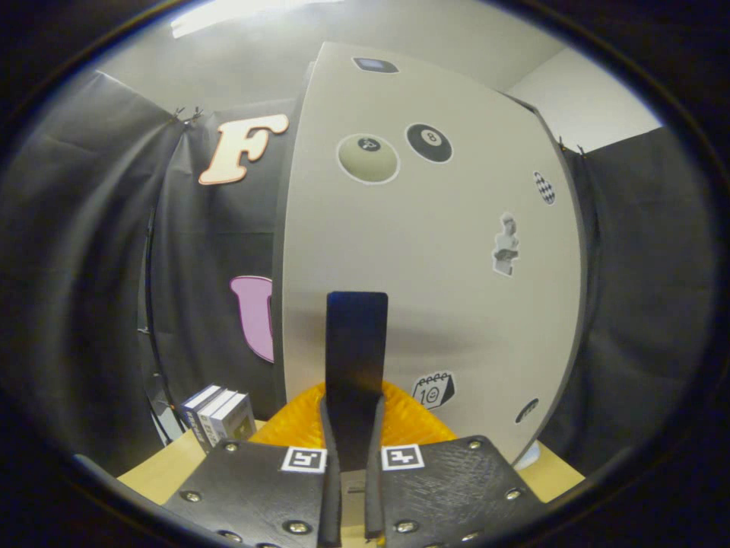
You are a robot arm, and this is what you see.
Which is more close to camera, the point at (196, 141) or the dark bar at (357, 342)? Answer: dark bar at (357, 342)
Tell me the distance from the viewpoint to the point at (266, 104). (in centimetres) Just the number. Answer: 63.1
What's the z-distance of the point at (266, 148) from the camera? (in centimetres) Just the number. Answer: 62.7
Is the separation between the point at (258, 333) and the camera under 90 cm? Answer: Yep.
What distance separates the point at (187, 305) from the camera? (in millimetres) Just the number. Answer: 600
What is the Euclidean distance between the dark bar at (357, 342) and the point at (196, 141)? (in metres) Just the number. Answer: 0.970
